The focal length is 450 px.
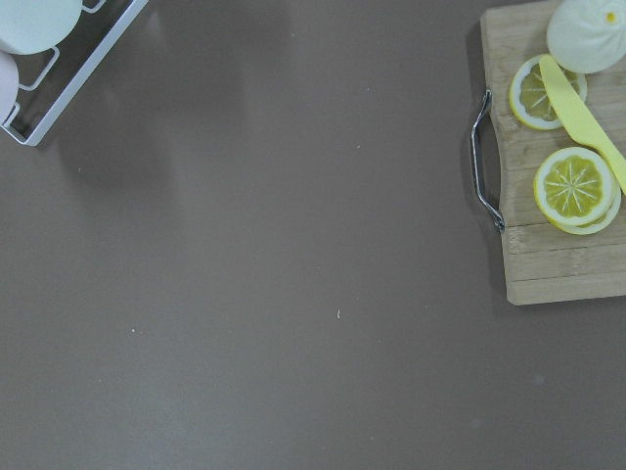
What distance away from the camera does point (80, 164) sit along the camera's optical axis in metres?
0.404

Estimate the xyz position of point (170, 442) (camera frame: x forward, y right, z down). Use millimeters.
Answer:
(411, -129, 185)

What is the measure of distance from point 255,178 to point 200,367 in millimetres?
174

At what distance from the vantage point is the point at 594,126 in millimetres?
343

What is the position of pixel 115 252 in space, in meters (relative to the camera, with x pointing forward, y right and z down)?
(0.406, -0.176, 0.013)

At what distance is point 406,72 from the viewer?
1.234ft

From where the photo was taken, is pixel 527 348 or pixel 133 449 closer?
pixel 527 348

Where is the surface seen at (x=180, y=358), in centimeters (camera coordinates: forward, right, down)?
(40.6, -11.9, 10.8)

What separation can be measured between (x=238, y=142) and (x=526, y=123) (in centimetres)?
23.3

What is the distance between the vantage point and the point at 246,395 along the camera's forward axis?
40.3cm

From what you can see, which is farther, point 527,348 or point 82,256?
point 82,256

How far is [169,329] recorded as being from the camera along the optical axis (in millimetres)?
405

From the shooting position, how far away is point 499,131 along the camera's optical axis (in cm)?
36.0

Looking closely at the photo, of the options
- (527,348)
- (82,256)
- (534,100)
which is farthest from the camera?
(82,256)

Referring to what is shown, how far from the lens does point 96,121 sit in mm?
401

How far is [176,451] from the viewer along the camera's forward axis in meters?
0.411

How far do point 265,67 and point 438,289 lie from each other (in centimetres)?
23.8

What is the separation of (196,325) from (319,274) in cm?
11.9

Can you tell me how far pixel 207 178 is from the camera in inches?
15.55

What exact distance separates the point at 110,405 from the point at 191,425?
7.7cm

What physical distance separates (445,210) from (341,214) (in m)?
0.086

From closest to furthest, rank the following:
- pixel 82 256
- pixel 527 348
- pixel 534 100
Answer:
1. pixel 534 100
2. pixel 527 348
3. pixel 82 256
